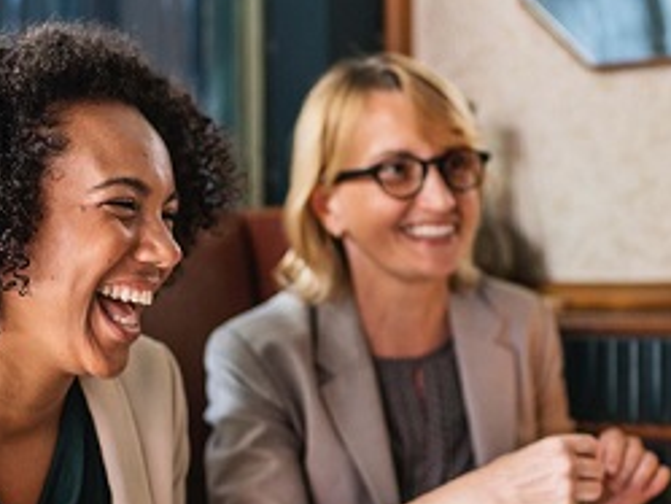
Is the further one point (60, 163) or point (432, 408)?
point (432, 408)

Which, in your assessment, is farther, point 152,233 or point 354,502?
point 354,502

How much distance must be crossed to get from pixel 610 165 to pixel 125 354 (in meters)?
1.61

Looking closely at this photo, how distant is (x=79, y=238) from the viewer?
1895mm

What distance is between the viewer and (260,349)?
7.84 feet

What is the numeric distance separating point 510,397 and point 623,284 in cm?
75

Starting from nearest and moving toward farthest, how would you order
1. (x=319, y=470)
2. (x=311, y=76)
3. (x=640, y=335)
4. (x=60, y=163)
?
(x=60, y=163) → (x=319, y=470) → (x=640, y=335) → (x=311, y=76)

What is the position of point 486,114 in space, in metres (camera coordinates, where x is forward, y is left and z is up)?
(3.45, -0.36, 0.32)

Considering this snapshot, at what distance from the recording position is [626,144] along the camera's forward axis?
321 cm

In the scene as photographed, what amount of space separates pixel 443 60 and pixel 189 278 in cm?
110

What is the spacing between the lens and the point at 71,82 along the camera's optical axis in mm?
1955

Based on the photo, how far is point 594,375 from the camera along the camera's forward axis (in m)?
2.95

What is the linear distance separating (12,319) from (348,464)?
67cm

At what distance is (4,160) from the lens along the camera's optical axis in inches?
73.4

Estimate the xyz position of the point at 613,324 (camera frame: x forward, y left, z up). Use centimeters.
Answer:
(290, -56, -15)

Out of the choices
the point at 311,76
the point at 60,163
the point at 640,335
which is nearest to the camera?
the point at 60,163

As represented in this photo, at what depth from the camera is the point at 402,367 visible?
253 cm

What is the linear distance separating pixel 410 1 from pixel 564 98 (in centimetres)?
51

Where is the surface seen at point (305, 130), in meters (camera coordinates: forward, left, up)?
(2.62, 0.05, 0.22)

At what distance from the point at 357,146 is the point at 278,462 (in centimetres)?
60

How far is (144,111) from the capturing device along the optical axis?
2.07m

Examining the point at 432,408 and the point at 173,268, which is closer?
the point at 173,268

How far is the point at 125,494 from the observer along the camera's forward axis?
1.98 metres
